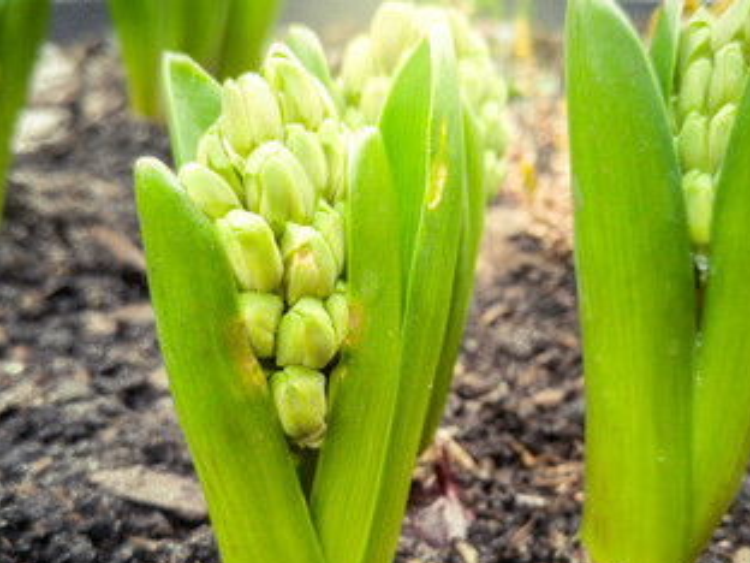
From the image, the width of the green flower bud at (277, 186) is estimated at 0.012 m.
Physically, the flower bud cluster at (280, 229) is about 0.078 m in length.
